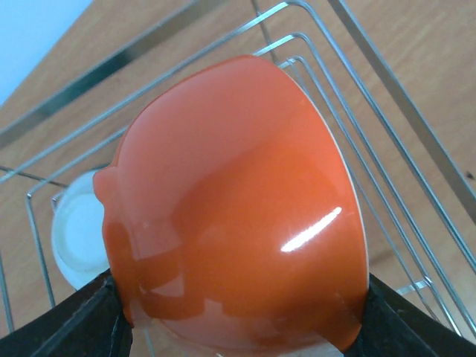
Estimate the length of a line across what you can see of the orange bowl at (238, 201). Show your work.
Physical size: about 6.6 cm
Opposite edges: (104, 240), (354, 190)
Size in pixels = sqrt((354 - 104)^2 + (240 - 190)^2) = 255 px
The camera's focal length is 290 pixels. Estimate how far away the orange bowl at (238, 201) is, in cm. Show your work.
Depth = focal length * physical size / size in pixels = 290 * 6.6 / 255 = 7.5 cm
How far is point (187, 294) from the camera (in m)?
0.07
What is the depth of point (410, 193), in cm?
22.5
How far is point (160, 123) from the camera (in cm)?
8.4
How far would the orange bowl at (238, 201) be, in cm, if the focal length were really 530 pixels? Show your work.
Depth = focal length * physical size / size in pixels = 530 * 6.6 / 255 = 13.7 cm
